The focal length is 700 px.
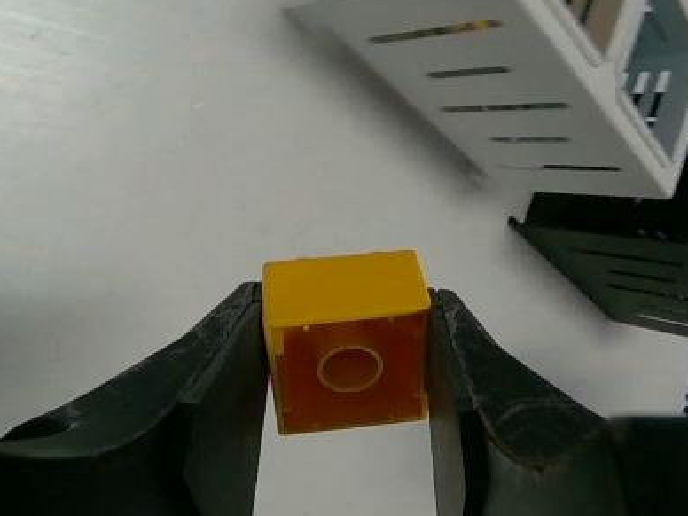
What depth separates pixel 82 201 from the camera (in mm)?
293

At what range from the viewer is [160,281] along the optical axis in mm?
322

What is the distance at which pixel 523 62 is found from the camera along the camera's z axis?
0.300m

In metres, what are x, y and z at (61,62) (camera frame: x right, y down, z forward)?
(-0.113, -0.078, 0.280)

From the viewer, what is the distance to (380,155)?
1.313 feet

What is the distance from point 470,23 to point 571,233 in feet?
0.687

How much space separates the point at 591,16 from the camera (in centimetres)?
32.0

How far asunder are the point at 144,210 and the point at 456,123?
0.177 m

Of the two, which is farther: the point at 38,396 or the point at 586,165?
the point at 586,165

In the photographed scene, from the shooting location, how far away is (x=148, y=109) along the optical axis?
30.6 cm

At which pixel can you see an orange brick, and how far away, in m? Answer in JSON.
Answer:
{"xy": [346, 360], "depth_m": 0.138}

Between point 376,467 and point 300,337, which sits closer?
point 300,337

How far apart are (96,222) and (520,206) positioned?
30.6 cm

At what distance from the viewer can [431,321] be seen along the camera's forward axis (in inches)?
5.03

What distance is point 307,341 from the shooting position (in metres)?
0.134

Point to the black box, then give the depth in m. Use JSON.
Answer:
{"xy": [655, 272], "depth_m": 0.453}

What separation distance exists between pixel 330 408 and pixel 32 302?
188 mm

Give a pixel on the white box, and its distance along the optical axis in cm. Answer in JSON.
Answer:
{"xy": [477, 59], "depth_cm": 31.3}

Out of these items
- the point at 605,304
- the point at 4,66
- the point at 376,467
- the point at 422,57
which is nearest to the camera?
the point at 4,66

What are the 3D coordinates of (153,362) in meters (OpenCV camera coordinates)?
(-0.027, 0.015, 0.102)
